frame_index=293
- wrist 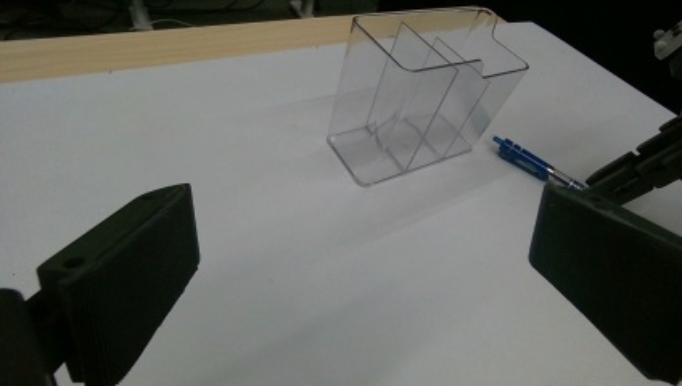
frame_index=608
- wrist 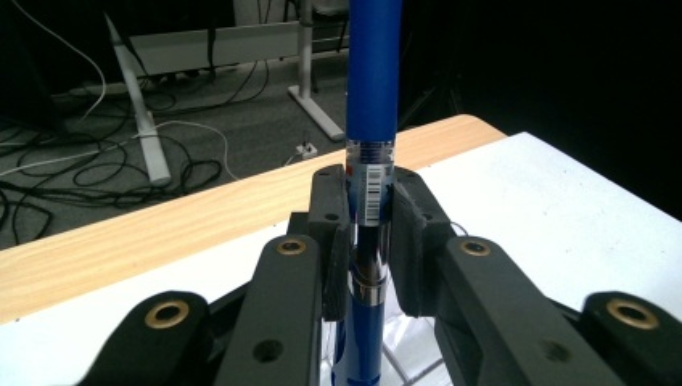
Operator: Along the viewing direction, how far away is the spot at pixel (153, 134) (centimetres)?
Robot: 147.3 cm
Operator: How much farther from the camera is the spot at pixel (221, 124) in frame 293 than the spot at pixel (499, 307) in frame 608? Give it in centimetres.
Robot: 22.2 cm
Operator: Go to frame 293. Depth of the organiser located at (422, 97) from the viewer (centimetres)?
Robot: 21.0 cm
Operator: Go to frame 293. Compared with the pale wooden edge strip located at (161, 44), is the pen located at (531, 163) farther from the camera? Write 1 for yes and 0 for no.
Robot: 0
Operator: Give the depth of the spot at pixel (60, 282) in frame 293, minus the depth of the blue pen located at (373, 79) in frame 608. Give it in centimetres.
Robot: -4.0 cm
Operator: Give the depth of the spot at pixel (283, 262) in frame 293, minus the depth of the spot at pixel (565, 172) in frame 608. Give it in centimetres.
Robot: -22.2 cm
